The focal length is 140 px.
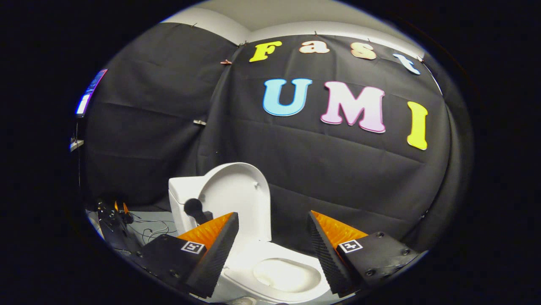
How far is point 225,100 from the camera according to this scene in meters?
1.115

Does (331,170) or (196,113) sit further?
(196,113)

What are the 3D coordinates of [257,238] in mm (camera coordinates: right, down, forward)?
(-76, 405, 514)

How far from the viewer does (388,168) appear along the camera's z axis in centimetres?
54.9

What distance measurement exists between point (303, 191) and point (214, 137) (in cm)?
85.8

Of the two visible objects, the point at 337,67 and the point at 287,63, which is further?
the point at 287,63

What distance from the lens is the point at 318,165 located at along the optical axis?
28.64 inches

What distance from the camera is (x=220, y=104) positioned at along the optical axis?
1.099 metres

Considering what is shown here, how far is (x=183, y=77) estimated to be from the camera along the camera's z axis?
2.564 feet

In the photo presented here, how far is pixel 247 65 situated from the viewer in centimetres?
109.5

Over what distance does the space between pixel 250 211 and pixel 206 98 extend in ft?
3.692

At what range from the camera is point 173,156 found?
889 millimetres

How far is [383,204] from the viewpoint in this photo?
53.0 centimetres

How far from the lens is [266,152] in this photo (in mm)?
879

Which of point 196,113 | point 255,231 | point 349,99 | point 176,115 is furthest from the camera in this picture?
point 196,113

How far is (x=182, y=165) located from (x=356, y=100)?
1381mm

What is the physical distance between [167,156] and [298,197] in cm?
101.0

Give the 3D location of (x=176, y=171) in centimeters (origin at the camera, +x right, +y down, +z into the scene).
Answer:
(-80.6, 12.8, 92.6)

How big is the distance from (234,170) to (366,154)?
646 mm

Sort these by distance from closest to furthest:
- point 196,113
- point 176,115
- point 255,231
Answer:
point 255,231 → point 176,115 → point 196,113

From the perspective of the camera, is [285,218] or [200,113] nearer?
[285,218]

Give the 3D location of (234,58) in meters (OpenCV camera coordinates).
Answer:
(-0.487, -1.400, 1.223)

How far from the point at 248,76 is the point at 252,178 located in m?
1.118
